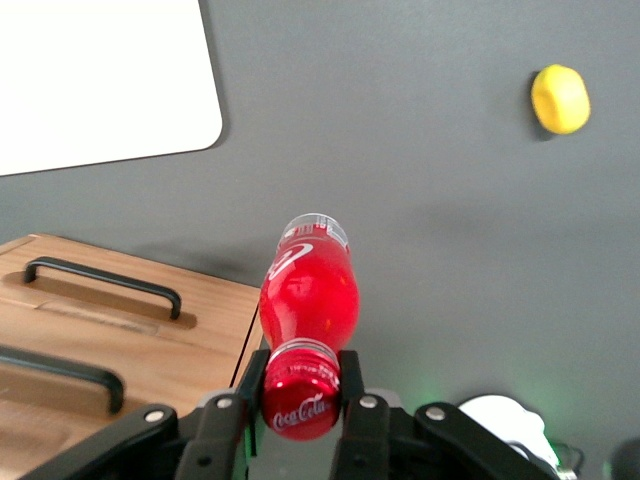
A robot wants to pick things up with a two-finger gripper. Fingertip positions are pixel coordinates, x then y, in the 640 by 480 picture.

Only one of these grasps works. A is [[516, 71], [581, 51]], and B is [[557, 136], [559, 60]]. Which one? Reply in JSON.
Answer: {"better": "B", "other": "slips"}

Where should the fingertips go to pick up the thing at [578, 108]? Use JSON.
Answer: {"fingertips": [[525, 121], [587, 79]]}

